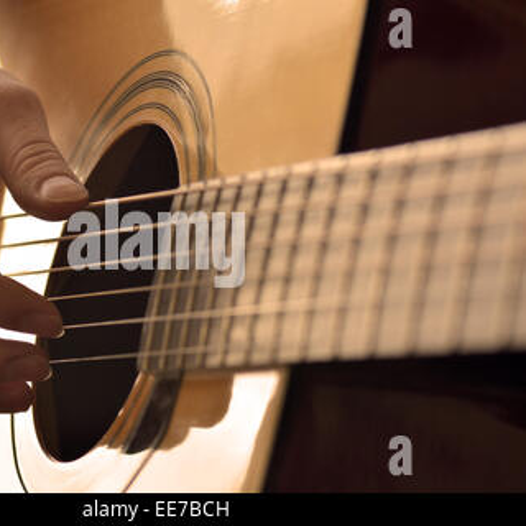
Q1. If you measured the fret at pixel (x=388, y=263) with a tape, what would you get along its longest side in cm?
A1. 4.7 centimetres

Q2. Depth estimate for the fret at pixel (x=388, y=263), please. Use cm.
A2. 29.3 centimetres

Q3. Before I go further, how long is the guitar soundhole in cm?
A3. 10.7 centimetres

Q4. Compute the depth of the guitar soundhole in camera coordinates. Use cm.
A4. 40.5 centimetres

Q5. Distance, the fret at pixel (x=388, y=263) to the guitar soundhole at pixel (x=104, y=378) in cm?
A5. 13.6 centimetres

